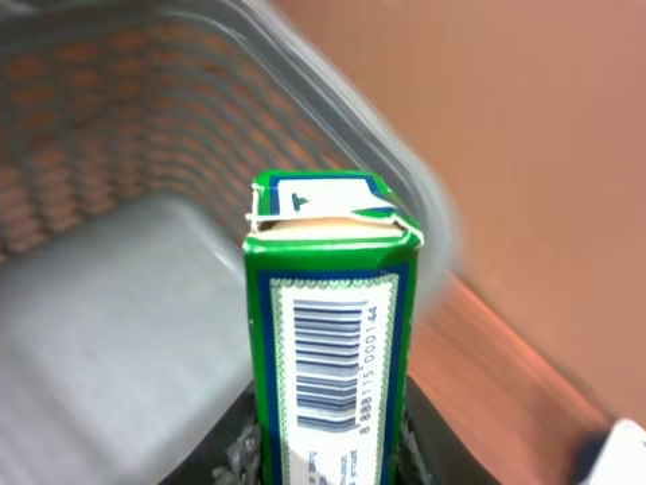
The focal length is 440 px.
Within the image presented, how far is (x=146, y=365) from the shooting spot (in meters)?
0.41

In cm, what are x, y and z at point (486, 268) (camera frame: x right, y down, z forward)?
(23.4, 3.7, 61.9)

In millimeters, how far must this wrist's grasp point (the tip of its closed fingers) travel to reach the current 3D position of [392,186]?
246

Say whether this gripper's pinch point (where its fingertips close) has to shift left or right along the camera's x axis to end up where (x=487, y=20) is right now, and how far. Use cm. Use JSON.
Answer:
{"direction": "right", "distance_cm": 16.2}

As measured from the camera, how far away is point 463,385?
1.889 feet

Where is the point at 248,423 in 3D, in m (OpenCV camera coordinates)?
(-0.012, 0.030, 0.072)

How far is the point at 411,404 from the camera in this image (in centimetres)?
7.6

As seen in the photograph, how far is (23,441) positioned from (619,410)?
73.7 centimetres

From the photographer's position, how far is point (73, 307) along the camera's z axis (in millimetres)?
414

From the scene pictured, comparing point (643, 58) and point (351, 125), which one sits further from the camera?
point (643, 58)

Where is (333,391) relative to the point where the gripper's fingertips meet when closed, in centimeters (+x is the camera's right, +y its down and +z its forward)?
(0.0, -1.2, -3.0)

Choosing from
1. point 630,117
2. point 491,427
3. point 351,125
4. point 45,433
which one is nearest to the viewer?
point 351,125

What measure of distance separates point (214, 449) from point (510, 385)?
634mm

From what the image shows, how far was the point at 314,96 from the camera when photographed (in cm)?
32.6

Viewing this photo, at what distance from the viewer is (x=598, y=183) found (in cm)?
45.6

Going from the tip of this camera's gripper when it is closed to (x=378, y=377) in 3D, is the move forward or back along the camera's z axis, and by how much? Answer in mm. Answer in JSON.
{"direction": "back", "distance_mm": 30}

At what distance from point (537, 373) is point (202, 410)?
0.48 meters

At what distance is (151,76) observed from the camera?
14.29 inches

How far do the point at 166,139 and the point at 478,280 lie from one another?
0.47 metres

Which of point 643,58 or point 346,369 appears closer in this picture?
point 346,369

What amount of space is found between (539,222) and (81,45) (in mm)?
496

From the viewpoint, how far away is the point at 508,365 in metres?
0.62

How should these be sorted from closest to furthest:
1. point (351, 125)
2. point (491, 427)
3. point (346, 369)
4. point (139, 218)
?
1. point (346, 369)
2. point (351, 125)
3. point (139, 218)
4. point (491, 427)

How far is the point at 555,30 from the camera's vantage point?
1.300 feet

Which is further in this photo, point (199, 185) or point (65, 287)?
point (199, 185)

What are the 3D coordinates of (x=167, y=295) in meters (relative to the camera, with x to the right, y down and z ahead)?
(-0.159, 0.054, 0.452)
